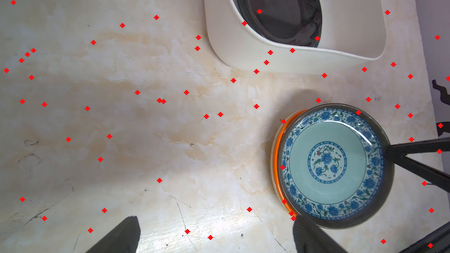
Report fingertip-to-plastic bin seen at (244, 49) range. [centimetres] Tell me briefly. roughly 16cm
